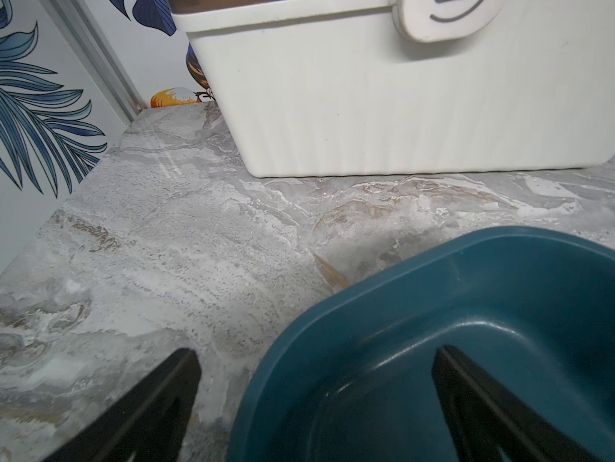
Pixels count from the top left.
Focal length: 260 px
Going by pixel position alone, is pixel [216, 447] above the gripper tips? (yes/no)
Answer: no
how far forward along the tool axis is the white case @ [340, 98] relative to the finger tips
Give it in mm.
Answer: 134 mm
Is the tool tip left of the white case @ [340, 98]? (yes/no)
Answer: yes
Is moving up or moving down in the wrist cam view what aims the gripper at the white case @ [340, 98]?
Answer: up
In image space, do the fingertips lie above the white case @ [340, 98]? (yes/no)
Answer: no
